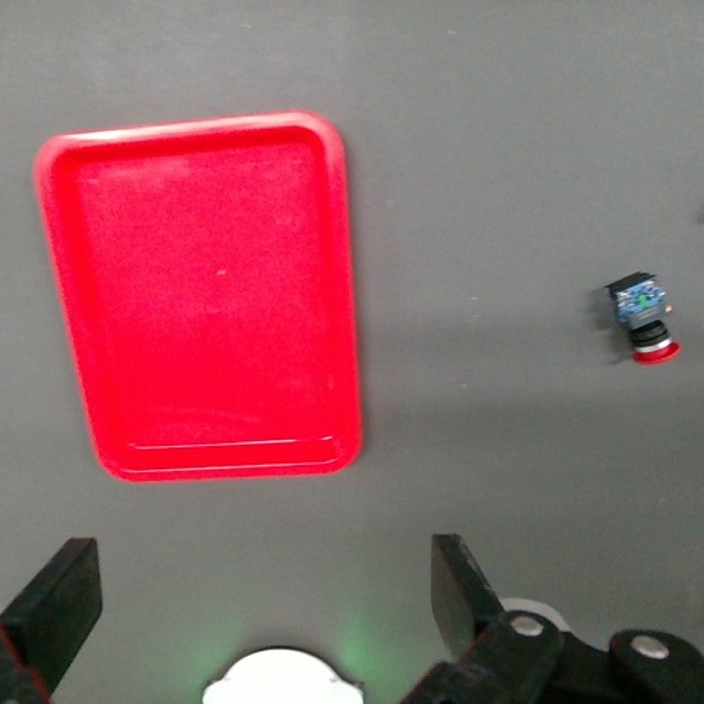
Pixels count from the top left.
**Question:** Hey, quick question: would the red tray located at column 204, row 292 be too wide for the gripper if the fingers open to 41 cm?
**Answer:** no

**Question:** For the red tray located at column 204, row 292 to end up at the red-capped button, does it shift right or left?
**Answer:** right

